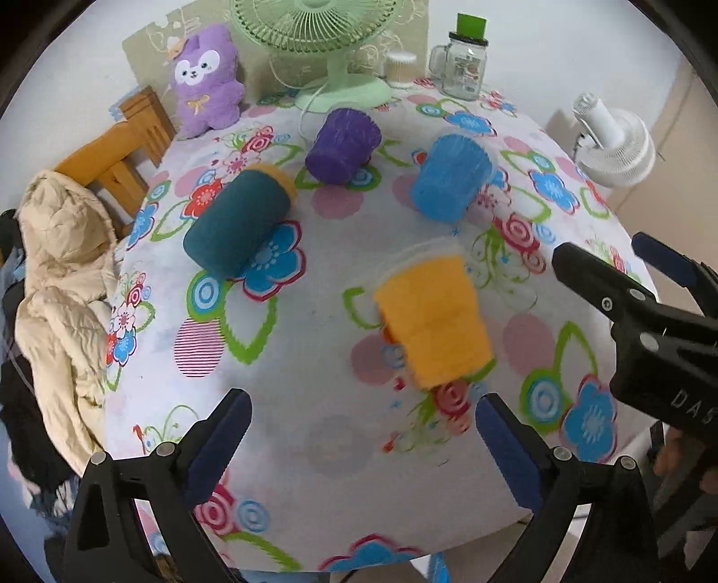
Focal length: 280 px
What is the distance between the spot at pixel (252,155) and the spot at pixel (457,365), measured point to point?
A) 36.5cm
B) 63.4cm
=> A) 36.5cm
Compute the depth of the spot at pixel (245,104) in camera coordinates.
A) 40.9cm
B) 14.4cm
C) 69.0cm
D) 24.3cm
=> A) 40.9cm
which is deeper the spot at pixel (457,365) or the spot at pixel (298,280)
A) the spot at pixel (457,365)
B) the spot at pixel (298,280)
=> B) the spot at pixel (298,280)
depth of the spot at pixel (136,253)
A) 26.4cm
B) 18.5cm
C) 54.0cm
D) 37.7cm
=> A) 26.4cm
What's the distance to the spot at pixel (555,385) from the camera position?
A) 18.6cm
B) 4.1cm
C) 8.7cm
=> A) 18.6cm
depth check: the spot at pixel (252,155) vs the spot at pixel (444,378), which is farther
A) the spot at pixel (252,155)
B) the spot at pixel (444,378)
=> A) the spot at pixel (252,155)
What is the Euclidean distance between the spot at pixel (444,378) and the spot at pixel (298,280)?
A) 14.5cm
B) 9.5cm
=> A) 14.5cm
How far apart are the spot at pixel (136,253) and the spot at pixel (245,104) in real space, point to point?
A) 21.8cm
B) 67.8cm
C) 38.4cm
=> C) 38.4cm
